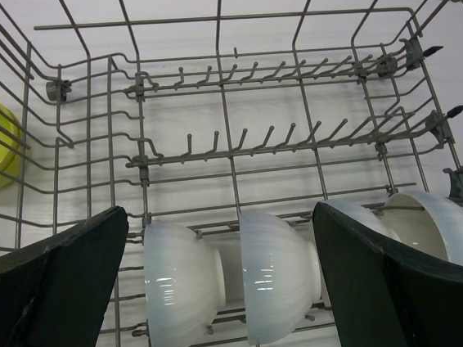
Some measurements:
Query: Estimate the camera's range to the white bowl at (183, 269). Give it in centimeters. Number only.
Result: 25.9
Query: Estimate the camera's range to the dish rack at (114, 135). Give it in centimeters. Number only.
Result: 41.9
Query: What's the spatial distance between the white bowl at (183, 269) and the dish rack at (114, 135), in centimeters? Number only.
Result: 23.3
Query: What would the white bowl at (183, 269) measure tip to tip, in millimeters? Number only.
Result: 98
